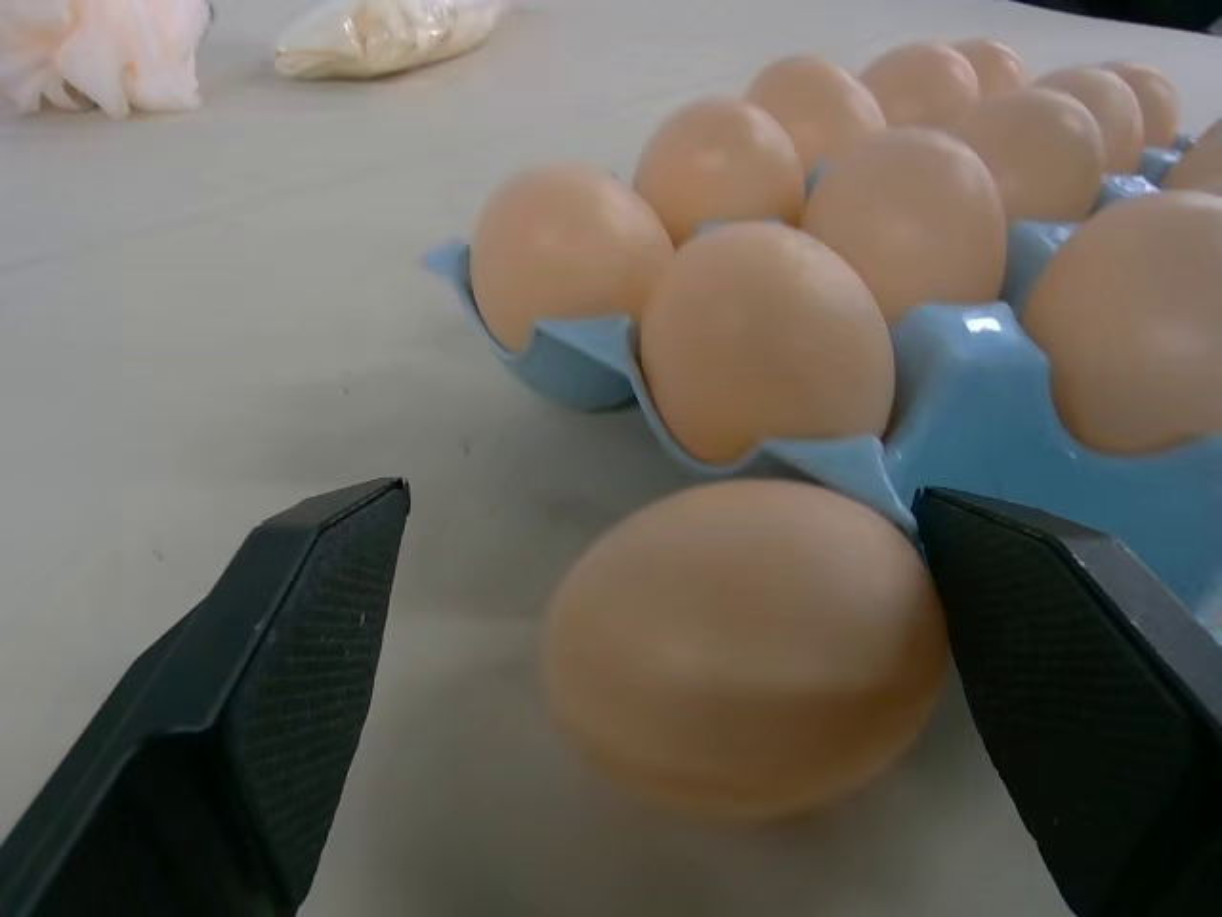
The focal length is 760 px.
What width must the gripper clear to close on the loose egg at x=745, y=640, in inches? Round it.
2 in

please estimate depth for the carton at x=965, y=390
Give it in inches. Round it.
5 in

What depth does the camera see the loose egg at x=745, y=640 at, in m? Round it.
0.08 m

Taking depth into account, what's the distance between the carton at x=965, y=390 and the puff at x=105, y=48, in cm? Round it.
36 cm

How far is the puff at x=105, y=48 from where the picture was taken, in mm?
307 mm

